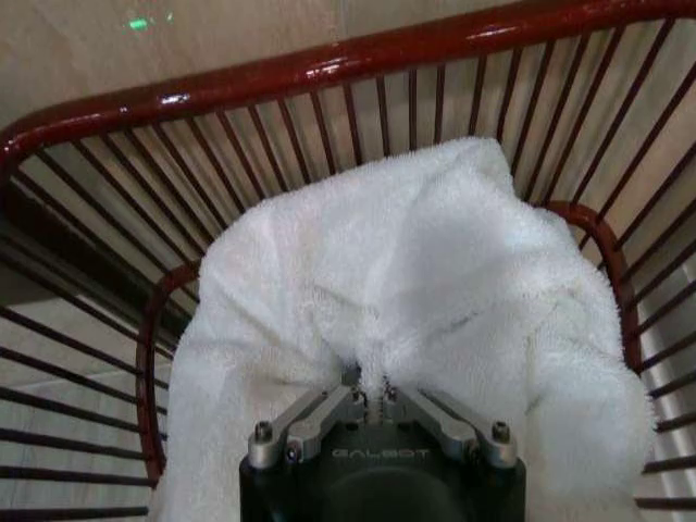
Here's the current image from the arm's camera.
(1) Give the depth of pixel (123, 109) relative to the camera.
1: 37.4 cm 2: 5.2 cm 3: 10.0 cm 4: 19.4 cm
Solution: 4
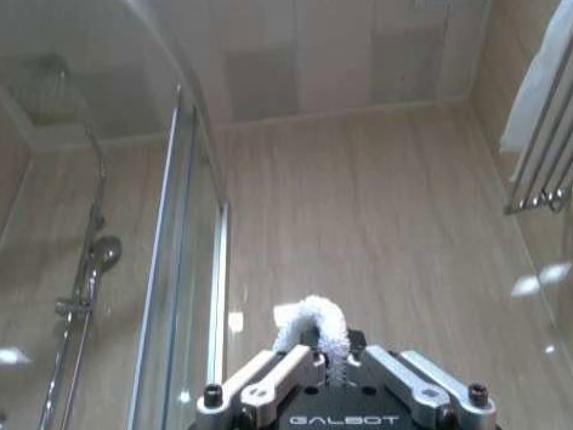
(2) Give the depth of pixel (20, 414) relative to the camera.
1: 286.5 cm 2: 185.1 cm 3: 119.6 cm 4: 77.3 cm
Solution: 3
